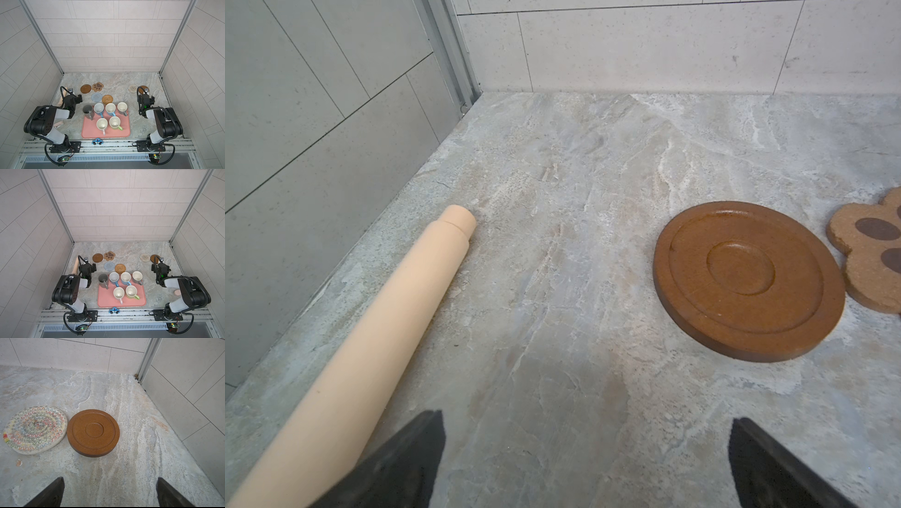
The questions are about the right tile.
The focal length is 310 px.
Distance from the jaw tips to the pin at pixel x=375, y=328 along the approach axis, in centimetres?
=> The remaining forward travel before the fingers are even with the pin at pixel x=375, y=328 is 7.3 centimetres.
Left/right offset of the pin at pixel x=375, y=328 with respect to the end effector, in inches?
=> Compared with the fingertips, the pin at pixel x=375, y=328 sits off to the side by 4.5 inches to the left.
